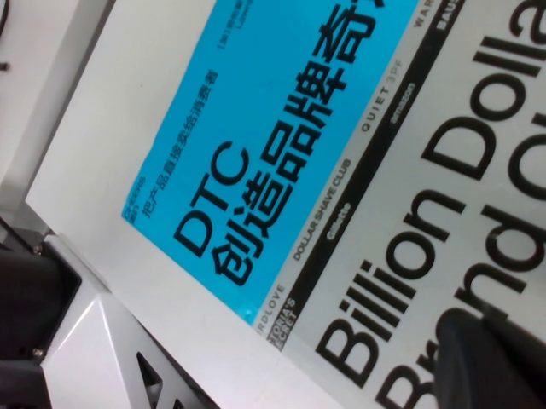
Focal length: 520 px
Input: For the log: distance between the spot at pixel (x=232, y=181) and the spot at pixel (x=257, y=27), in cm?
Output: 7.0 centimetres.
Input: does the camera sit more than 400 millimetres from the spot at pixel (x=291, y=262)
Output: Nope.
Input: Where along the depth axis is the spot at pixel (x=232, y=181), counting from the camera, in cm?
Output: 22.5 centimetres.
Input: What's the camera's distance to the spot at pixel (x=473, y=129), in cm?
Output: 16.5 centimetres.
